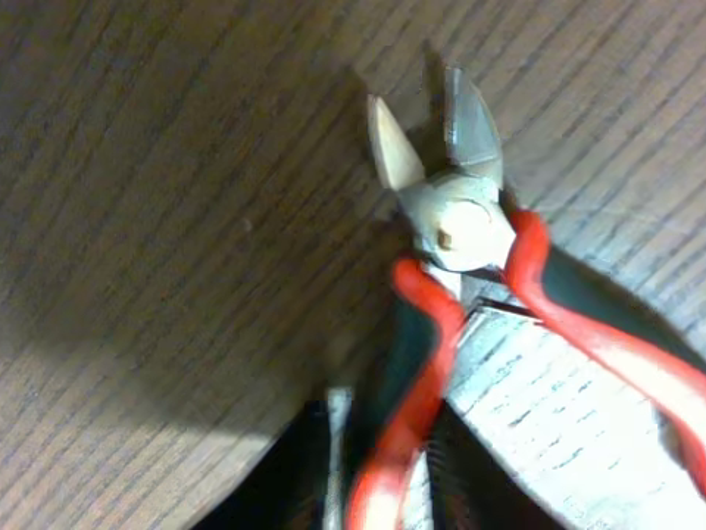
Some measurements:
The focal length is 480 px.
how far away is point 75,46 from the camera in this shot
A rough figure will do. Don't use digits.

Seven centimetres

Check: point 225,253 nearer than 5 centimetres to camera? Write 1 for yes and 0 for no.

0

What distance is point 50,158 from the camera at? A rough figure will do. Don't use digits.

Eight centimetres

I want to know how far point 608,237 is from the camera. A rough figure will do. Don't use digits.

Eight centimetres

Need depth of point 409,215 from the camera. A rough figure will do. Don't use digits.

Eight centimetres

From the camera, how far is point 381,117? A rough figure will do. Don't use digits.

Seven centimetres

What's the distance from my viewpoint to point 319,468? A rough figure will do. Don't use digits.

Eight centimetres

